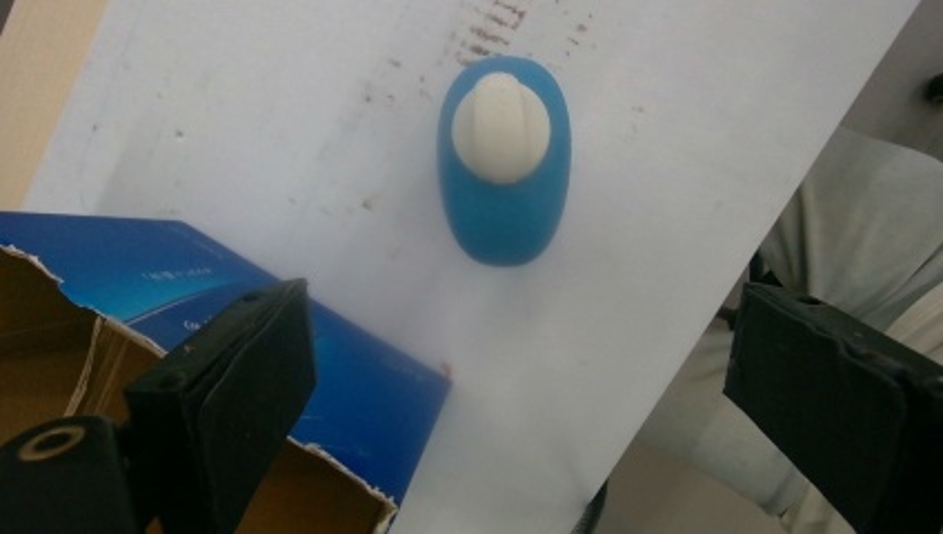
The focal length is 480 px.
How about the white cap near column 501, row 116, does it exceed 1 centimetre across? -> yes
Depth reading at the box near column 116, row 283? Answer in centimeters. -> 23.7
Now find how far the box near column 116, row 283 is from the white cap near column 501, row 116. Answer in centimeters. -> 21.0
